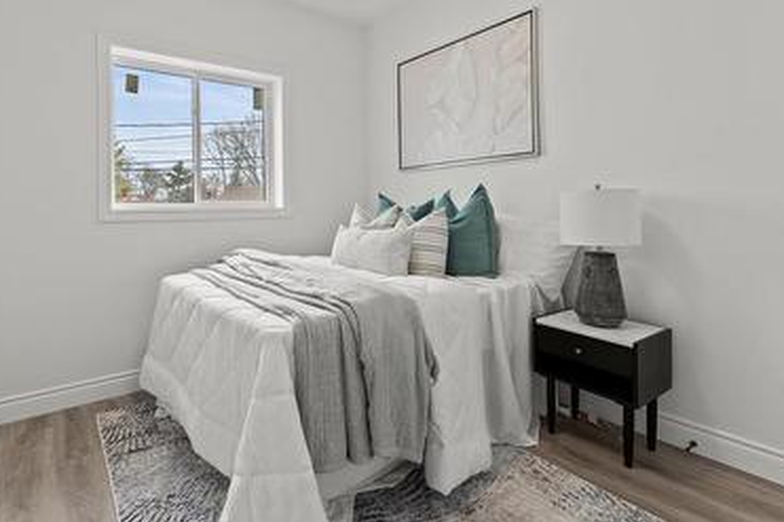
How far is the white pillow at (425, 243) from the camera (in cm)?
241.0
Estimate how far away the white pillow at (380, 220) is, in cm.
273.3
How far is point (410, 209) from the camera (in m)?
2.816
